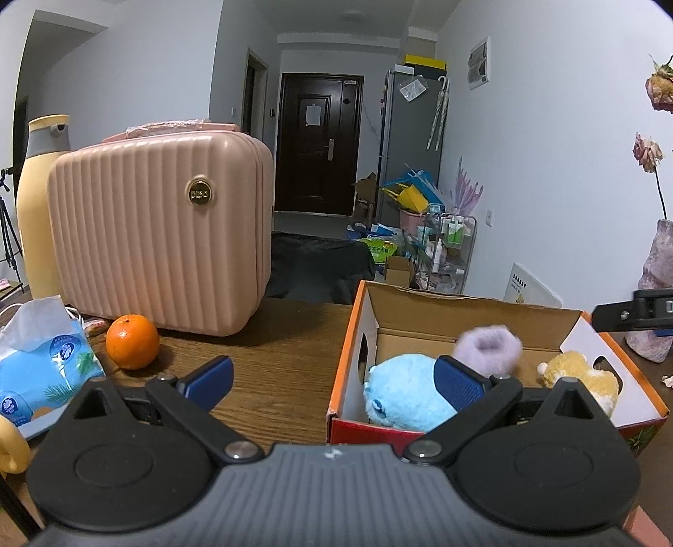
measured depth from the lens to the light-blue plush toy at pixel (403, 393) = 21.0 centimetres
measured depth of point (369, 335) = 34.2 centimetres
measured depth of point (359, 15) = 269.3 centimetres
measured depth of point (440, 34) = 242.2 centimetres
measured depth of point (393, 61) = 364.1 centimetres
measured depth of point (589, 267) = 78.5 centimetres
